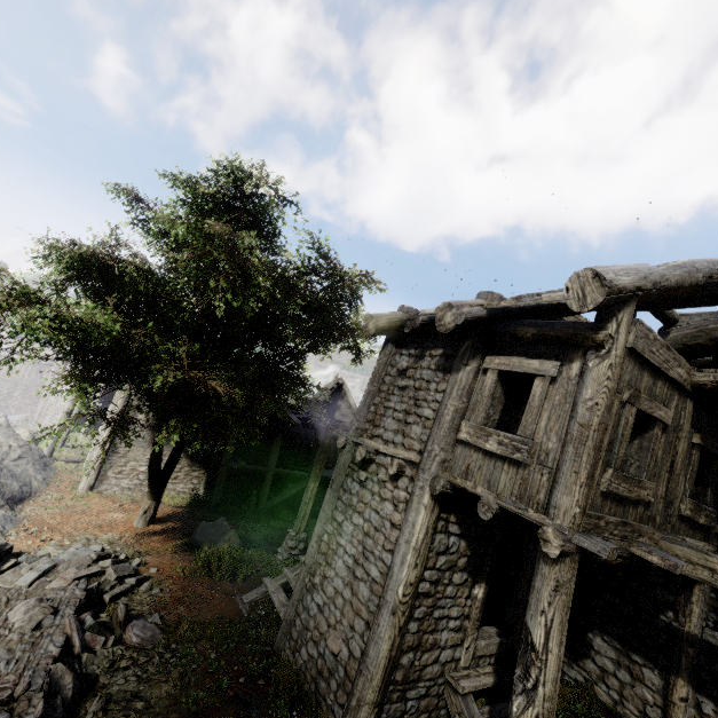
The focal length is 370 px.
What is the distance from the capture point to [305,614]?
7.58m

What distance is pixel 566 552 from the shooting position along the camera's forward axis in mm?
4274

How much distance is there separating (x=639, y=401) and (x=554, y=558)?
2.48 metres

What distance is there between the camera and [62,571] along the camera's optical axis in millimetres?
9242

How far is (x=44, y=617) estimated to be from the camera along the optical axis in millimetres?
7011

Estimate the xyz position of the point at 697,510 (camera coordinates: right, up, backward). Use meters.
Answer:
(5.68, -2.54, -6.13)

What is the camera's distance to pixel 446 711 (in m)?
6.41

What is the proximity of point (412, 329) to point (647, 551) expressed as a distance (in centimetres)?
516

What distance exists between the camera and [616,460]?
494 cm

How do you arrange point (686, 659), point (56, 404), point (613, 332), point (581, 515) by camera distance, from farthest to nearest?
point (56, 404), point (686, 659), point (613, 332), point (581, 515)

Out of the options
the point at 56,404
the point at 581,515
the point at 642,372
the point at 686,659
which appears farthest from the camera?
the point at 56,404

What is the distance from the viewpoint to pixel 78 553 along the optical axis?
10102 mm

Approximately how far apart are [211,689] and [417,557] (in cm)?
458

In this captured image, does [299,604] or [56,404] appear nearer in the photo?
[299,604]

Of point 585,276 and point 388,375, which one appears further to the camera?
point 388,375

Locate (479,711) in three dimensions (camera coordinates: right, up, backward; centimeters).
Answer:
(203, -596, -617)

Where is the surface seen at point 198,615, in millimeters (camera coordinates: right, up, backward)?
(-3862, -6195, -8815)

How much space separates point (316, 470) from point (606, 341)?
961 centimetres

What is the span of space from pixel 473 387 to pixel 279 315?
7435mm

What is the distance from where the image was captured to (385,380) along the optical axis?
8585 mm

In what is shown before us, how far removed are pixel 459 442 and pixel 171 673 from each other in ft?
22.6

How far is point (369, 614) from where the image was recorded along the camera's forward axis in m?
6.23

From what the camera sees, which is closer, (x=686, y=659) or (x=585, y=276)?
(x=585, y=276)
